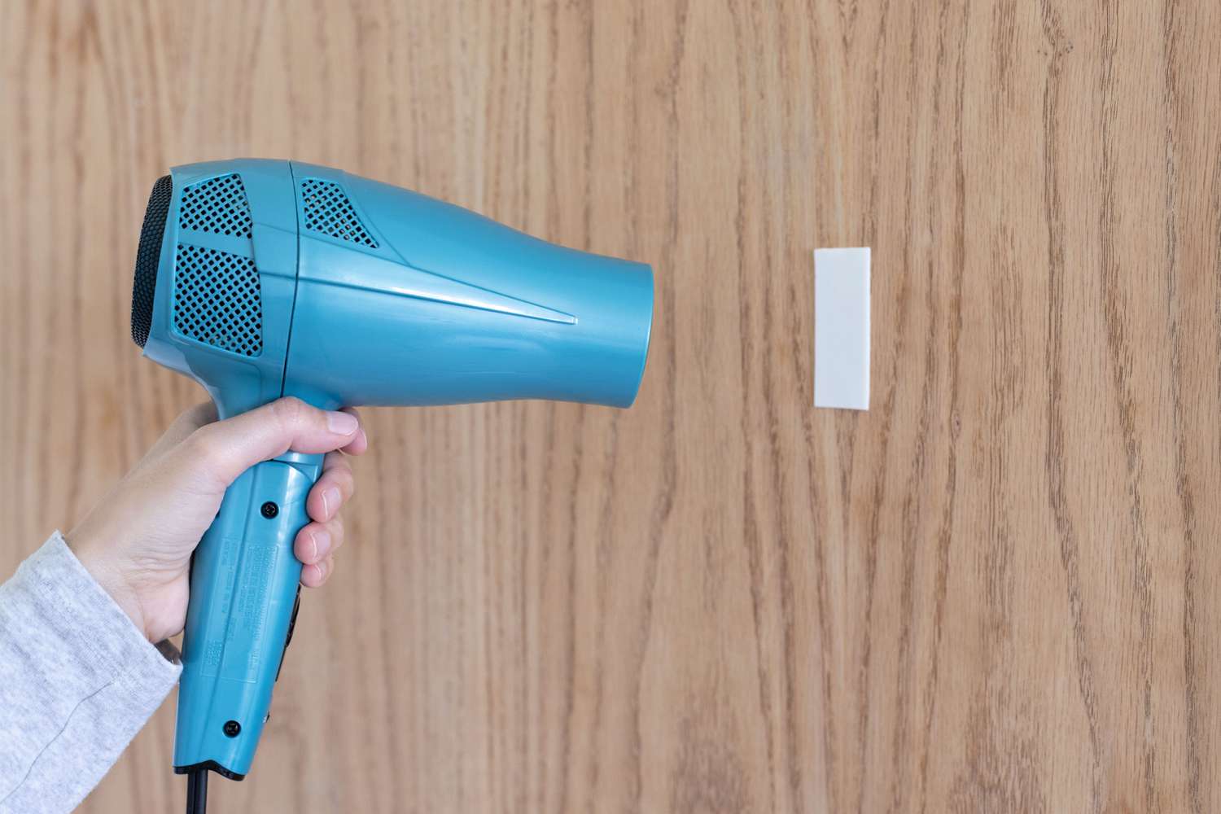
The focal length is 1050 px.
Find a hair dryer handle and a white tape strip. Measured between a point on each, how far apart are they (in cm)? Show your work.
Hair dryer handle: at (242, 614), depth ≈ 44.1 cm
White tape strip: at (842, 329), depth ≈ 47.9 cm
Gap across the image ≈ 28.8 cm
Depth gap = 47.9 - 44.1 = 3.8 cm
Distance = √(gap across the image² + depth gap²) = √(28.8² + 3.8²) = 29.0 cm
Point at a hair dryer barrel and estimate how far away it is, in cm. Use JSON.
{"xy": [461, 309], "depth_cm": 42.0}
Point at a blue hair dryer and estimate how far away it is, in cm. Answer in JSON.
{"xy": [337, 344], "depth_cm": 41.8}
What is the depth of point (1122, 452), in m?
0.45
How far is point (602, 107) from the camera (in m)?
0.51
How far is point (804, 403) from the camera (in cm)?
48.8
